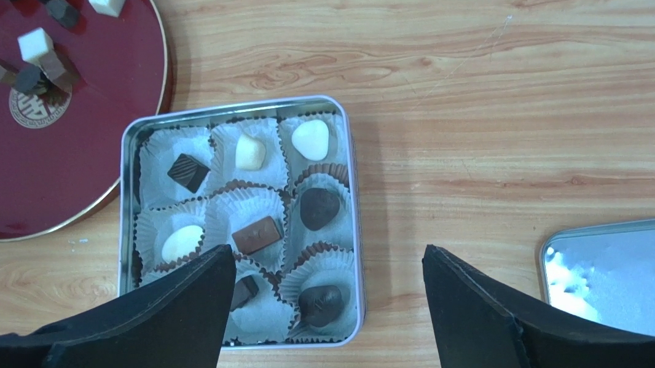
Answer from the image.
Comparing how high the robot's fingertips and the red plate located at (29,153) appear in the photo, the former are lower.
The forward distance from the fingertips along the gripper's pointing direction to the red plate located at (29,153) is 0.21m.
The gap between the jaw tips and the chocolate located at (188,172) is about 0.23m.
